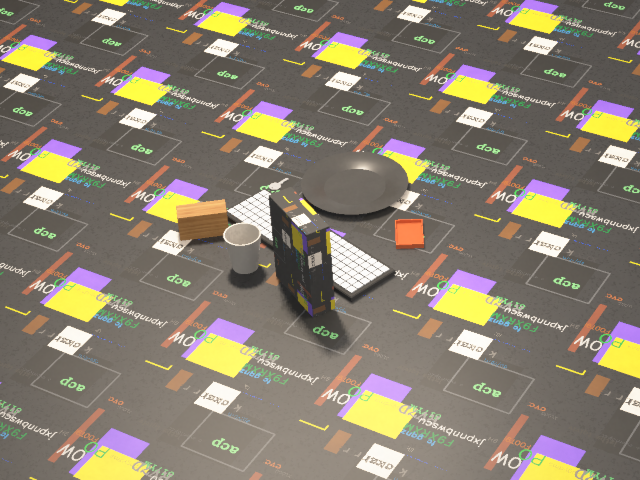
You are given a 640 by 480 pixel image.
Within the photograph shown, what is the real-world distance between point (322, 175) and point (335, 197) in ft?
0.286

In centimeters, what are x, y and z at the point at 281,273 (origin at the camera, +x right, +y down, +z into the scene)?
(-8.2, 7.2, 351.5)

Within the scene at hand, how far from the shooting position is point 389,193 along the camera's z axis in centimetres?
375.1

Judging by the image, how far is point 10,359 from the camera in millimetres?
3389

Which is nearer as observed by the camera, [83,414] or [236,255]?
[83,414]

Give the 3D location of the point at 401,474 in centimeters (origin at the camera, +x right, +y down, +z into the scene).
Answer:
(15.2, 43.7, 306.6)

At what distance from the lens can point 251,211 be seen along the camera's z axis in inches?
146.38

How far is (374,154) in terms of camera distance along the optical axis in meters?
3.866

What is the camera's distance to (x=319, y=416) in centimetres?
320.2

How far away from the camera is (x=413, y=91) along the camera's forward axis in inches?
161.46

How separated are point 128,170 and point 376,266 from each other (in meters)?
0.719

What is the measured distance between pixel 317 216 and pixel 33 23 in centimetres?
147.5

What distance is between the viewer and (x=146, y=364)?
10.997 ft

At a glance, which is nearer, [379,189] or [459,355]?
[459,355]

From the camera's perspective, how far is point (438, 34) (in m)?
4.311

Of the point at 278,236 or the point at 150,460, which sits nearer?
the point at 150,460

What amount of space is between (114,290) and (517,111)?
111.2cm
